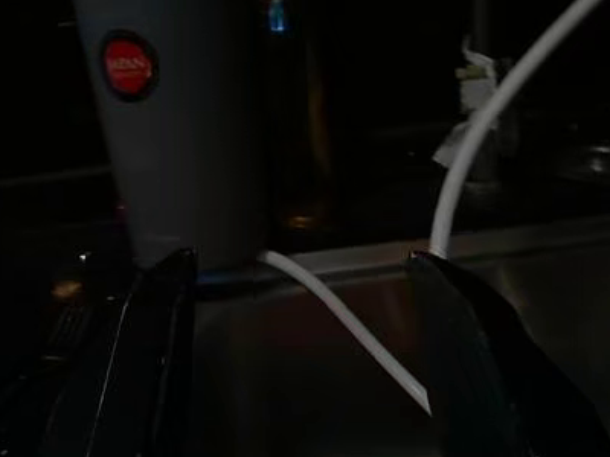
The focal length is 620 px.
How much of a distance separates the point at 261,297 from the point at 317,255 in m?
0.056

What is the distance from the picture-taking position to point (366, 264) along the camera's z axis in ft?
1.641

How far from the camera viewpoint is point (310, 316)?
49.2 cm

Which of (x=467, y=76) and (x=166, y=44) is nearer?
(x=166, y=44)

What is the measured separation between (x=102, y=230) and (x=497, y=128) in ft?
1.148

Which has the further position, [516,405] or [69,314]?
[69,314]

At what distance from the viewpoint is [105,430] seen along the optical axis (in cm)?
6.7

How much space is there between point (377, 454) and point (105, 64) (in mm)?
356

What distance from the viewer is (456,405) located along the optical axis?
8.9cm

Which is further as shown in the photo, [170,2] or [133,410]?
[170,2]

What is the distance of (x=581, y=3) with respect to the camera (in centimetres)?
38.8

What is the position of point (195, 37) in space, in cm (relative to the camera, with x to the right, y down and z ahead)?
(-7.0, -12.4, 38.9)

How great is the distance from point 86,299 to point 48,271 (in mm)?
70

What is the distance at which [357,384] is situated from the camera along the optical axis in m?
0.500

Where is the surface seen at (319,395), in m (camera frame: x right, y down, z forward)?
(0.010, 0.128, 0.497)

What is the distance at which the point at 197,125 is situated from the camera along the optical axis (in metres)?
0.411

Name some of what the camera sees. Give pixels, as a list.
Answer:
- tall grey cylindrical water dispenser [168, 108]

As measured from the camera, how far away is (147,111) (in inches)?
15.84
